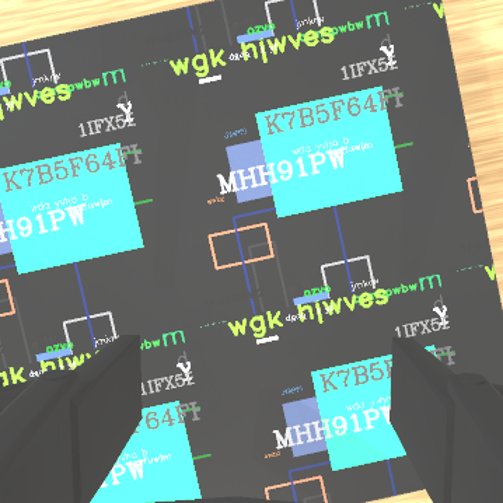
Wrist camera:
Query: What is the two-direction offset between the gripper axis and the box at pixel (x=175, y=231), in inches?
Result: left 1.0, up 1.4
Query: remaining gripper advance to the box, in inches? Leave out the unit.
Result: 0.9
Query: How far must I translate sideways so my jaws align with the spot at pixel (x=44, y=104), in inches?
Result: left 2.5
Query: How far past the fingertips, in the pointing direction, is the spot at pixel (x=442, y=139), in inches? Leave out the unit.
Result: 1.0
Query: Estimate the left/right move needed to align the gripper with the spot at pixel (x=219, y=55). In inches, please.
Result: left 0.5
Query: How far do the fingertips need to slide left or right to match up with the spot at pixel (x=442, y=139), in inches?
Result: right 2.0
Query: Up or down from the gripper's aim in the wrist cam: how far to the spot at pixel (x=442, y=139), in inches?
Result: up 2.4
